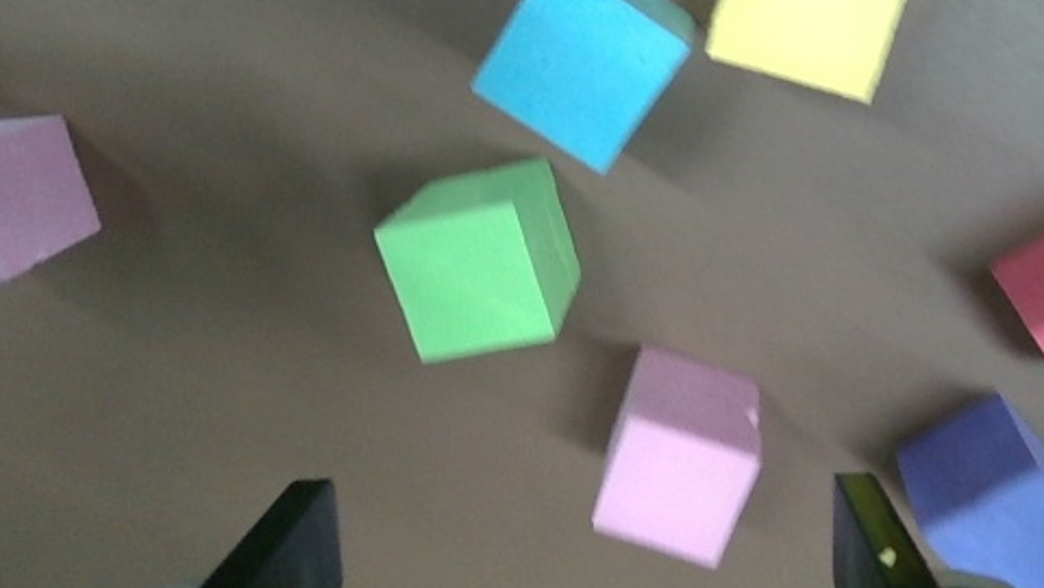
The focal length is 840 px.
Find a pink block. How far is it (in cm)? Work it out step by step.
Location: (688, 447)
Endpoints: (654, 550), (713, 367)
Span in pixels = sqrt((713 - 654)^2 + (550 - 367)^2) = 192 px
Physical span ≈ 8.5 cm
Distance = focal length * physical span / span in pixels = 840 * 8.5 / 192 = 37.2 cm
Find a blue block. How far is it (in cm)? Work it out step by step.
Location: (590, 46)
Endpoints: (516, 9), (655, 99)
Span in pixels = sqrt((655 - 516)^2 + (99 - 9)^2) = 166 px
Physical span ≈ 5.9 cm
Distance = focal length * physical span / span in pixels = 840 * 5.9 / 166 = 29.9 cm
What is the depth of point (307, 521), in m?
0.135
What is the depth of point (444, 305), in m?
0.336
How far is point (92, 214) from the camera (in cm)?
40.6
